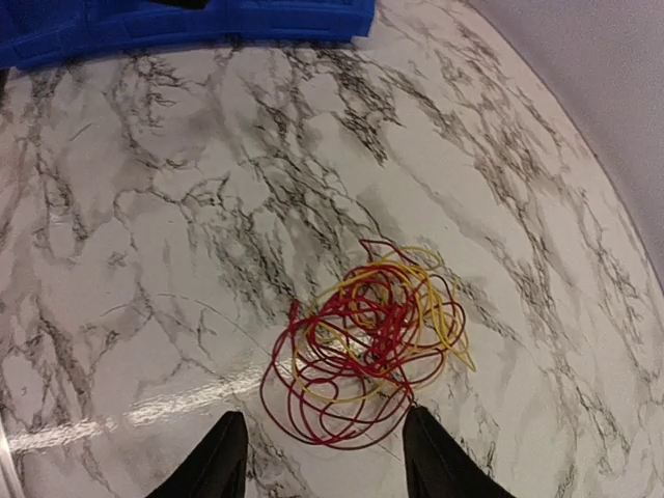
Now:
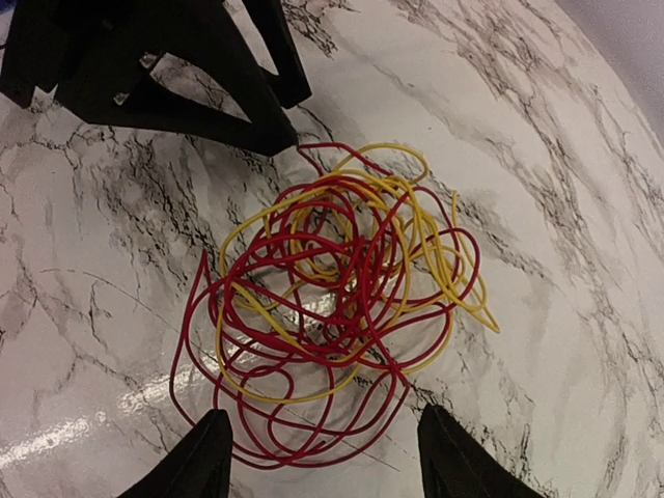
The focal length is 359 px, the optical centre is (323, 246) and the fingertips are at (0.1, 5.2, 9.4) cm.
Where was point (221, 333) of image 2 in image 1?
[296, 354]
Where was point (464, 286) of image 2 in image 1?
[455, 338]
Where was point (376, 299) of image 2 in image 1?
[398, 342]
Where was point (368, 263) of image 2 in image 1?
[397, 319]
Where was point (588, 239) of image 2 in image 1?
[555, 314]
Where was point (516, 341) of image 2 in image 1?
[489, 381]
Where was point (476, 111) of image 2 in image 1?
[481, 215]
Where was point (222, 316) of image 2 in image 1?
[297, 343]
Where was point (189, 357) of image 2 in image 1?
[270, 368]
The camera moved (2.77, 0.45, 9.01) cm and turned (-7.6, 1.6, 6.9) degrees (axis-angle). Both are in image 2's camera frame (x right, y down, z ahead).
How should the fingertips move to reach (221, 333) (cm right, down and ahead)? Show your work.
In image 1: (296, 354)
Lens distortion: small
Without the rotation = (296, 354) rotated by (7.6, -1.6, -6.9) degrees = (297, 307)
Parallax in x = 297 - 221 = 76 px
Pixels from centre = 297 - 323 = -26 px
Depth = (focal length × move right - pixels from centre × move ahead) / parallax = (359 × 2.77 - (-26) × 9.01) / 76 = (994.43 - (-234.26)) / 76 = 1228.69 / 76 = 16.2 cm
Right of the camera ≈ -4.8 cm
Down from the camera ≈ 4.1 cm
Offset = (right, down, depth) - fingertips = (-4.8, 4.1, 16.2) - (0.1, 5.2, 9.4) = (-4.9, -1.1, 6.8) cm
Between the fingers? no
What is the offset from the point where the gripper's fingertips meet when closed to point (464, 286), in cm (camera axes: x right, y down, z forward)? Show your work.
In image 1: (455, 338)
Lens distortion: too large to triangulate
Depth ≈ 17.8 cm
Right of the camera ≈ 7.4 cm
Down from the camera ≈ 2.1 cm
Offset = (right, down, depth) - fingertips = (7.4, 2.1, 17.8) - (0.1, 5.2, 9.4) = (7.3, -3.1, 8.4) cm
Between the fingers? no
